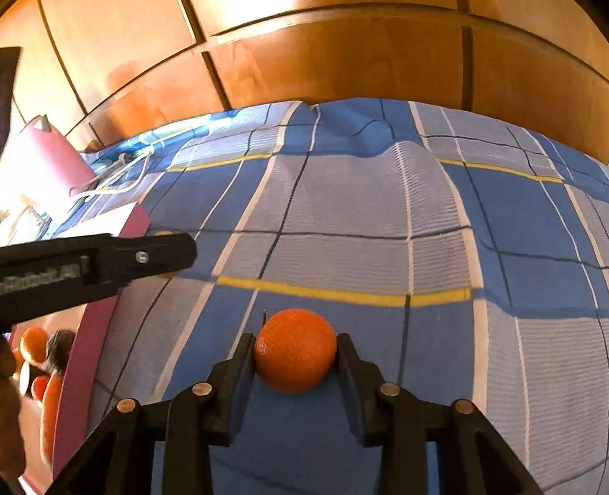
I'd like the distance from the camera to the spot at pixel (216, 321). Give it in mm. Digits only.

151

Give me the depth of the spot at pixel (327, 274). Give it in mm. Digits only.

159

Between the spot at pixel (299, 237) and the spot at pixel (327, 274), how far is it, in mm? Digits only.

40

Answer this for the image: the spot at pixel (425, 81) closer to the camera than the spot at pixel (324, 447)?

no

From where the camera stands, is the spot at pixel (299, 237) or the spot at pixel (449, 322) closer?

spot at pixel (449, 322)

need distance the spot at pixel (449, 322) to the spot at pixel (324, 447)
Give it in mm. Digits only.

87

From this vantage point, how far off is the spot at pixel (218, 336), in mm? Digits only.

143

